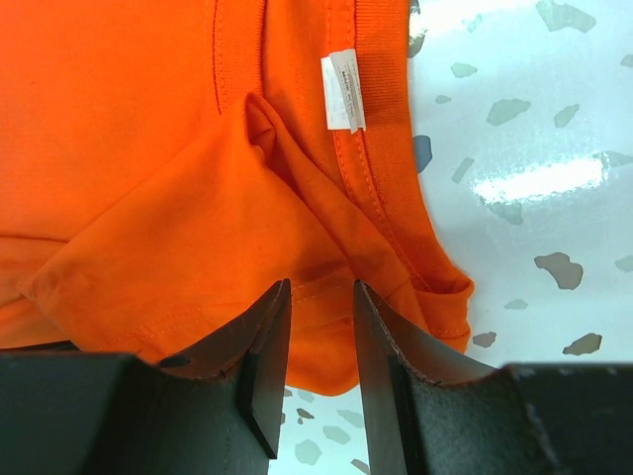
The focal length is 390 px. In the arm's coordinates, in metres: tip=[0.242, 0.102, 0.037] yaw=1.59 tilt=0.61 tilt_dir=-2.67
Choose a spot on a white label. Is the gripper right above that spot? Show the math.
White label: at (341, 79)
Spot straight below the gripper: (326, 281)
Gap right in the image ≈ 0.004 m
Gap up in the image ≈ 0.076 m
Image right, in the arm's axes = (cos(yaw), sin(yaw)) = (cos(1.59), sin(1.59)) = (-0.019, 1.000)
Image up, in the arm's axes = (-sin(yaw), cos(yaw)) = (-1.000, -0.019)
Move = gap right · image right + gap up · image up = 0.004 · (-0.019, 1.000) + 0.076 · (-1.000, -0.019) = (-0.076, 0.003) m
Target = tip + move = (0.242, 0.102) + (-0.076, 0.003) = (0.166, 0.105) m
Length of the move = √((-0.076)² + 0.003²) = 0.076 m
Lined up (within 0.02 m)? 0.076 ≥ 0.02, so no
